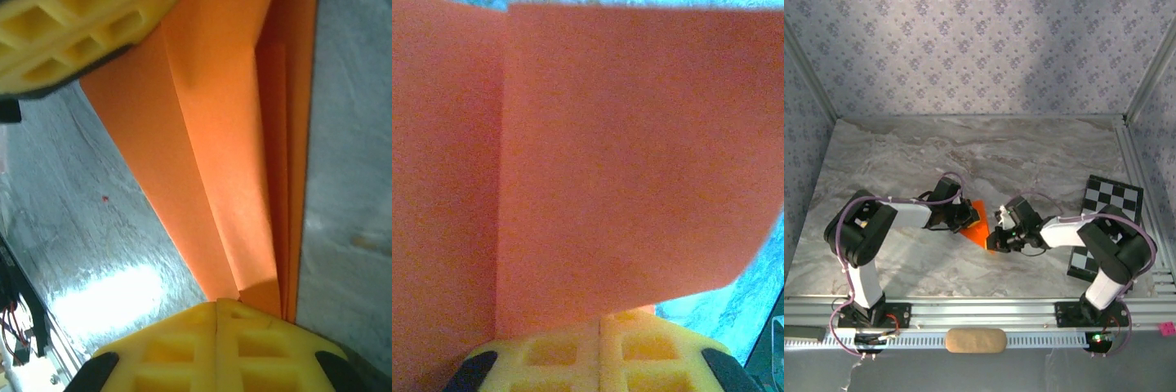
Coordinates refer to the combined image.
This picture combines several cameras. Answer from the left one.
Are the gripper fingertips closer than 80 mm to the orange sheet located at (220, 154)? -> Yes
